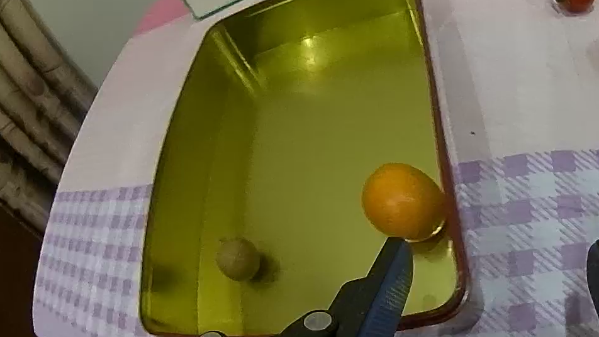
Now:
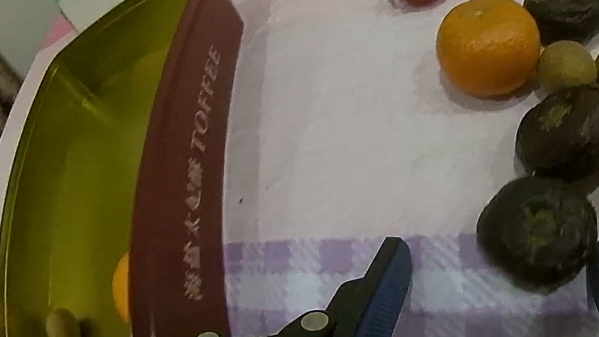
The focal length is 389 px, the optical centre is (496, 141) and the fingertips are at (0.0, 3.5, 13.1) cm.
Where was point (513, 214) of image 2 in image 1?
out of view
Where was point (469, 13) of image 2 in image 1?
out of view
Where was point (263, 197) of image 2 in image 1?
[491, 131]
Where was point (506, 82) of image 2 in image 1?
out of view
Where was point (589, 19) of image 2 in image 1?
out of view
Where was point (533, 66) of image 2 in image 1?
out of view
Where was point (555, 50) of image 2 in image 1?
out of view
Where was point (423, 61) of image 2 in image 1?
[590, 48]
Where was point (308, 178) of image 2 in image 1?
[529, 117]
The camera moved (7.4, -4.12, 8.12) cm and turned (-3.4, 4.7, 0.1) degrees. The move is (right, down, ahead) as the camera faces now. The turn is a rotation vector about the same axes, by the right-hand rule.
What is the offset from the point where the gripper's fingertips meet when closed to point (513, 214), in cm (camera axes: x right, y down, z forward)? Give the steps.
In image 1: out of view, so can't triangulate
Depth ≈ 11.4 cm
Right of the camera = (x - centre x) × depth / focal length = (513 - 496) × 11.4 / 389 = 0.5 cm
Down from the camera = (y - centre y) × depth / focal length = (214 - 141) × 11.4 / 389 = 2.1 cm
Offset = (right, down, depth) - fingertips = (0.5, 2.1, 11.4) - (0.0, 3.5, 13.1) = (0.5, -1.4, -1.7) cm
Between the fingers? maybe
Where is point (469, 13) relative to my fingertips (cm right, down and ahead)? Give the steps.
In image 1: out of view, so can't triangulate
Depth ≈ 14.1 cm
Right of the camera ≈ -1.0 cm
Down from the camera ≈ -4.8 cm
Offset = (right, down, depth) - fingertips = (-1.0, -4.8, 14.1) - (0.0, 3.5, 13.1) = (-1.0, -8.3, 1.0) cm
Between the fingers? no
